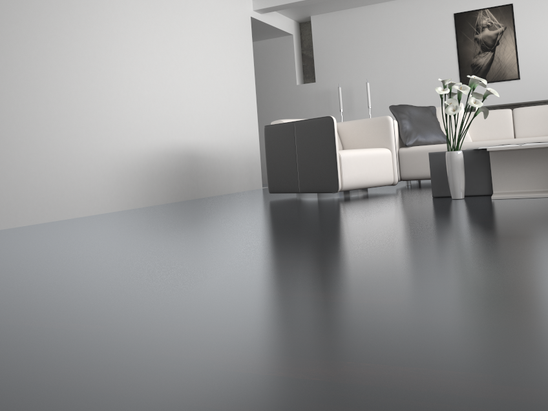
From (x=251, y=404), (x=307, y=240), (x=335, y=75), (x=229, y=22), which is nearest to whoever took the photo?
(x=251, y=404)

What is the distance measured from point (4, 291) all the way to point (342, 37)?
7218mm

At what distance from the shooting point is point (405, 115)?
18.4 ft

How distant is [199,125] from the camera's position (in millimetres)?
6089

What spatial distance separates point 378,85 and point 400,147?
2637 millimetres

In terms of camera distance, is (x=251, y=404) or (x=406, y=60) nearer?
(x=251, y=404)

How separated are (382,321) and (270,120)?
7821 millimetres

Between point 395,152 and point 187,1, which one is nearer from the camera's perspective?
point 395,152

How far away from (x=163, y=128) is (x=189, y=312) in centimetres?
441

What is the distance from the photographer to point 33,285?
5.81 ft

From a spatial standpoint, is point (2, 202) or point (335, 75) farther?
point (335, 75)

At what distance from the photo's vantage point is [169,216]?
4.02 metres

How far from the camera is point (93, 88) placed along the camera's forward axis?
15.3 feet

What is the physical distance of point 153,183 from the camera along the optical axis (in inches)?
212

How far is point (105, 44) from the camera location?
4.78 meters

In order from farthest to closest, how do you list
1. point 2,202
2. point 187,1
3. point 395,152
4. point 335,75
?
point 335,75
point 187,1
point 395,152
point 2,202

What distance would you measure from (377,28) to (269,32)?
159 cm

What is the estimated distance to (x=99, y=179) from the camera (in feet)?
15.5

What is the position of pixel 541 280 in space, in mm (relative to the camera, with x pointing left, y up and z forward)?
(-629, -173, 1373)

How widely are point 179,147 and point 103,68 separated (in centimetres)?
126

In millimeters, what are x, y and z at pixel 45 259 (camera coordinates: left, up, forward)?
(911, -211, 2321)

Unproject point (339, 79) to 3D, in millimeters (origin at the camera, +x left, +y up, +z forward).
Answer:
(-971, 1850, 8247)

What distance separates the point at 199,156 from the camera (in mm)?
6081
